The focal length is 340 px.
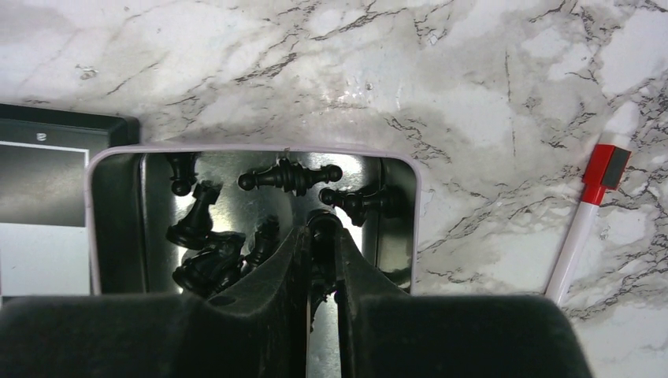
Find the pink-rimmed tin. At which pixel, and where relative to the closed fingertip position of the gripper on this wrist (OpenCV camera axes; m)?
(253, 149), offset (-0.030, -0.037, -0.002)

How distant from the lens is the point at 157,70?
5.90 inches

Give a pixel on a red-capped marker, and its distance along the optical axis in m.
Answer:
(579, 237), 0.195 m

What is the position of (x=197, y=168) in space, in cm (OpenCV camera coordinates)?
(-6.4, -1.0, 15.7)

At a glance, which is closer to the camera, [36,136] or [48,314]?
[48,314]

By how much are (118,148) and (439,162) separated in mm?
147

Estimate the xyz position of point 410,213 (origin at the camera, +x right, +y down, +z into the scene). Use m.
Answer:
(0.031, 0.010, 0.143)

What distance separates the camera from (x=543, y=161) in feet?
0.63

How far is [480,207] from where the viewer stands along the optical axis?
7.48 inches

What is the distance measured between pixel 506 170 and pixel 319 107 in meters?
0.11

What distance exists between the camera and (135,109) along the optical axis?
15.1 centimetres

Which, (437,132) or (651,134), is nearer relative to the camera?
(437,132)

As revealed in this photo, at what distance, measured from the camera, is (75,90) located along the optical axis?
146mm

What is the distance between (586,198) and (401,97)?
12.5cm

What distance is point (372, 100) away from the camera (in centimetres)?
16.8

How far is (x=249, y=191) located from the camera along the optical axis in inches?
6.41

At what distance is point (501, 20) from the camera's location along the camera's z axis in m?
0.17

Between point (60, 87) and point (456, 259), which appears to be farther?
point (456, 259)

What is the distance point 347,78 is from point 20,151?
139 millimetres
